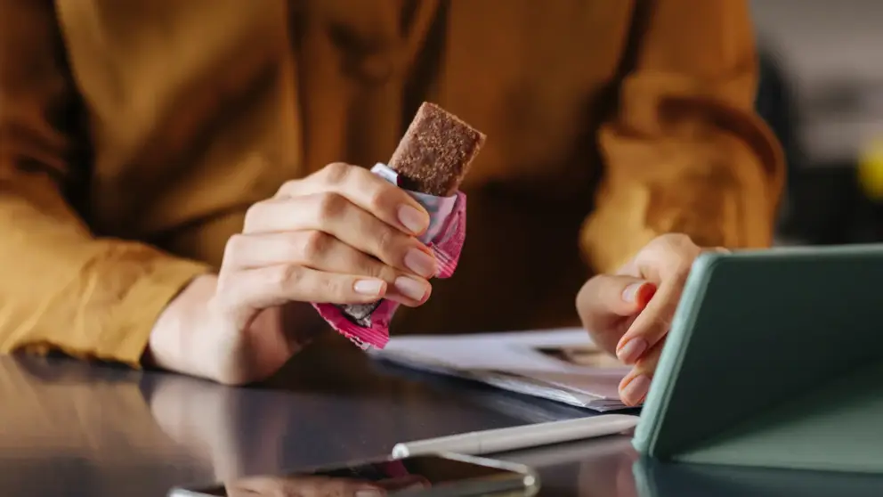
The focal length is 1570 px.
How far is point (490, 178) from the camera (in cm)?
100.0
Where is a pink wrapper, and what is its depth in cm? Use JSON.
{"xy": [433, 239], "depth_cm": 68.1}
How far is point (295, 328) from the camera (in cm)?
77.4
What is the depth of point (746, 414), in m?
0.561
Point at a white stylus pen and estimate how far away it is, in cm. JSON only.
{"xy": [521, 435], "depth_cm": 58.9}
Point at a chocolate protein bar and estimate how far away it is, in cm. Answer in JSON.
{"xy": [429, 167], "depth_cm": 66.4}
